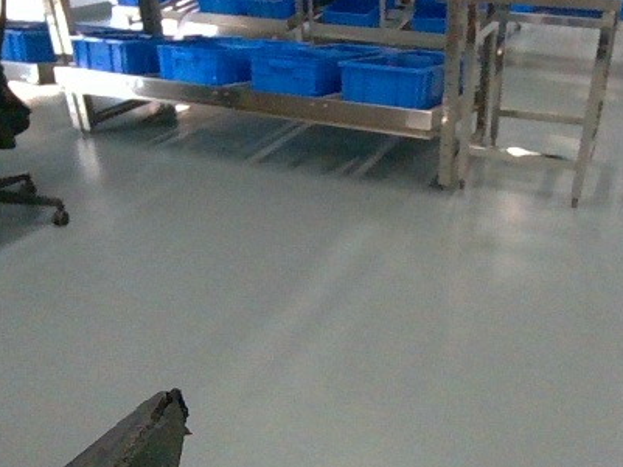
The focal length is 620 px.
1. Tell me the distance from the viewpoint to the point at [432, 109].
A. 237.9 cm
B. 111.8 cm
A
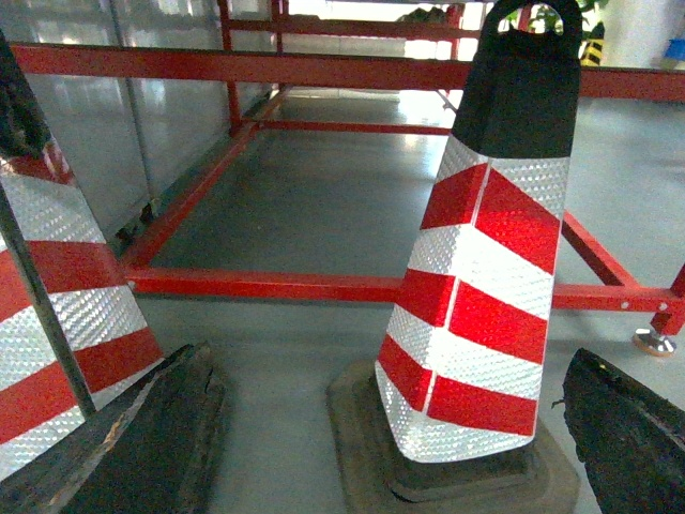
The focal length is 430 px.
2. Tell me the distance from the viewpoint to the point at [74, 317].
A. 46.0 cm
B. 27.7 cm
A
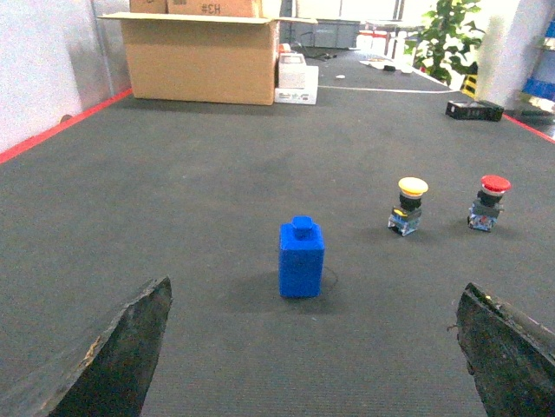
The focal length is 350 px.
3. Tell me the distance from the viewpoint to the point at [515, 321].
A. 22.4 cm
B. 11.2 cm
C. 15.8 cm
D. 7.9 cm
D
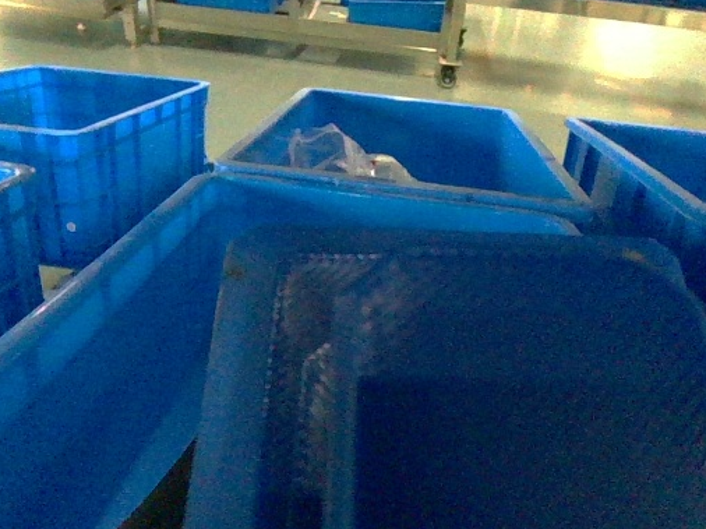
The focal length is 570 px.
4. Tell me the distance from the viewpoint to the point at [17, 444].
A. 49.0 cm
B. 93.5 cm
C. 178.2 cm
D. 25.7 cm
D
